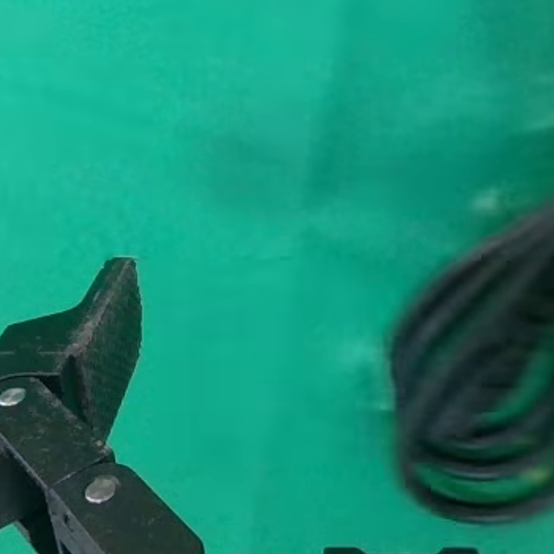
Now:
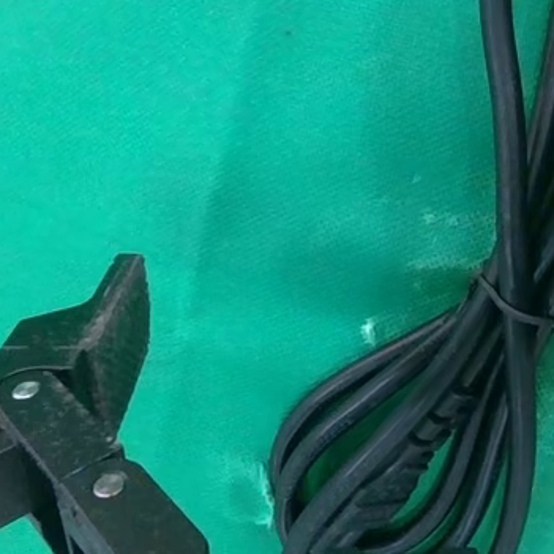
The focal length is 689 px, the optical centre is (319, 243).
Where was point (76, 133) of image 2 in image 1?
[186, 43]
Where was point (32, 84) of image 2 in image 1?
[141, 1]
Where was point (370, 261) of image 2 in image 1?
[485, 131]
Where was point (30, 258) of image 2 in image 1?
[146, 173]
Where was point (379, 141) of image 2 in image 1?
[490, 9]
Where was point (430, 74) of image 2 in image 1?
out of view
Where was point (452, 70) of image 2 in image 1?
out of view
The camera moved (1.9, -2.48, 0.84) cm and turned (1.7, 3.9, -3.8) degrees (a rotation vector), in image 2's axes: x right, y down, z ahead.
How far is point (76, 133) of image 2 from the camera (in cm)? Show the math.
In image 1: (186, 43)
Lens distortion: small
Without the rotation = (186, 43) rotated by (-1.7, -3.9, 3.8) degrees = (151, 52)
Parallax in y = 52 - 133 = -81 px
Pixels from centre = 52 - 243 = -191 px
Depth = (focal length × move down - pixels from centre × move ahead) / parallax = (689 × (-2.48) - (-191) × 0.84) / (-81) = (-1708.72 - (-160.44)) / (-81) = -1548.28 / (-81) = 19.1 cm
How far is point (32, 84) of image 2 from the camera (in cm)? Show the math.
In image 1: (141, 1)
Lens distortion: small
Without the rotation = (141, 1) rotated by (-1.7, -3.9, 3.8) degrees = (108, 6)
Parallax in y = 6 - 84 = -78 px
Pixels from centre = 6 - 243 = -237 px
Depth = (focal length × move down - pixels from centre × move ahead) / parallax = (689 × (-2.48) - (-237) × 0.84) / (-78) = (-1708.72 - (-199.08)) / (-78) = -1509.64 / (-78) = 19.4 cm
